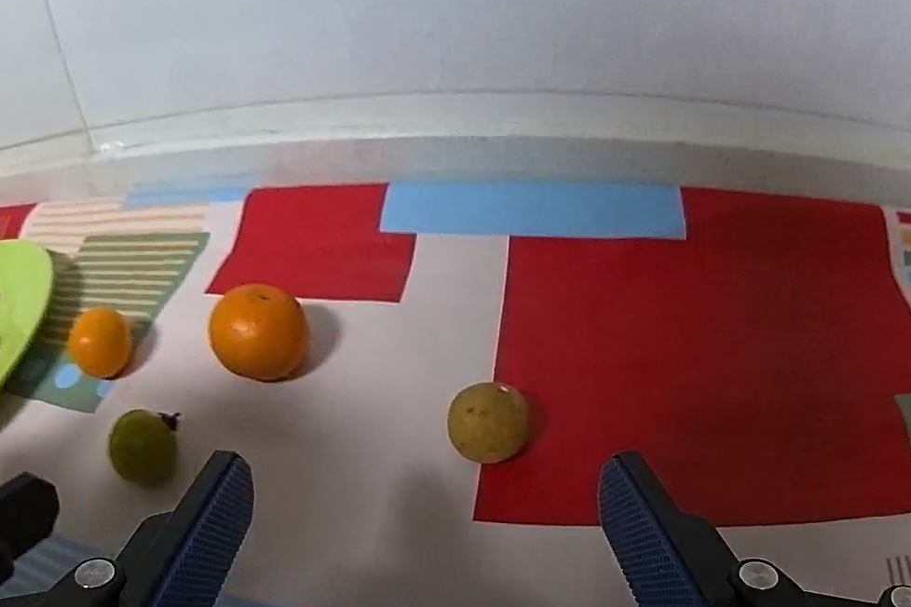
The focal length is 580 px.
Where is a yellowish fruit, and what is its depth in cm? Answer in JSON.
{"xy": [487, 422], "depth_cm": 18.2}
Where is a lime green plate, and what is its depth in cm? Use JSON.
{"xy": [16, 277], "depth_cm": 29.9}
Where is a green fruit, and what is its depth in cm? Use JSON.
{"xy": [142, 447], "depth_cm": 18.5}
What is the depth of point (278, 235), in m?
0.305
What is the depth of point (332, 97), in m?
0.316
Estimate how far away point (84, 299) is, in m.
0.292
